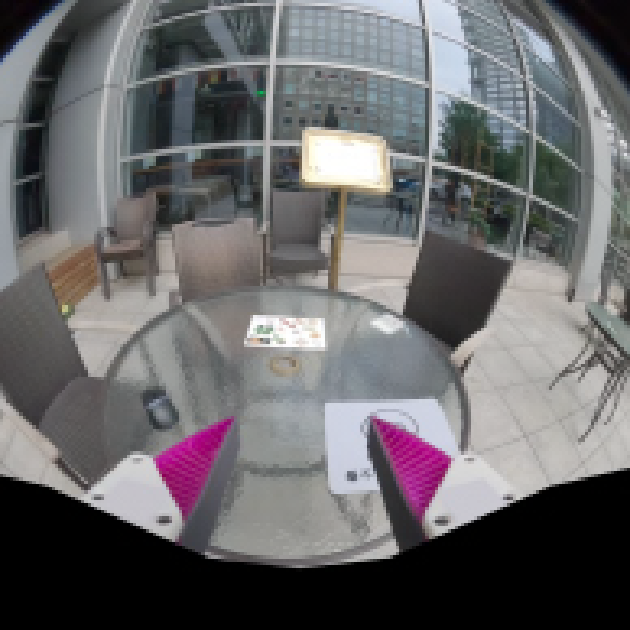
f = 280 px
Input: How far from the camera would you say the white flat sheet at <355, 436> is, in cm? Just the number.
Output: 50.5
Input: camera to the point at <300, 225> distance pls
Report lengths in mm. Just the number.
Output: 2683
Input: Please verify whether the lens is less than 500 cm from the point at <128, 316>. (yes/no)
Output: Yes.
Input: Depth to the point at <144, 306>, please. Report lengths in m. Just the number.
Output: 2.295
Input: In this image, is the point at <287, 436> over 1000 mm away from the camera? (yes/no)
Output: No.
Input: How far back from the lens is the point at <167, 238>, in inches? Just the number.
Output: 112.3
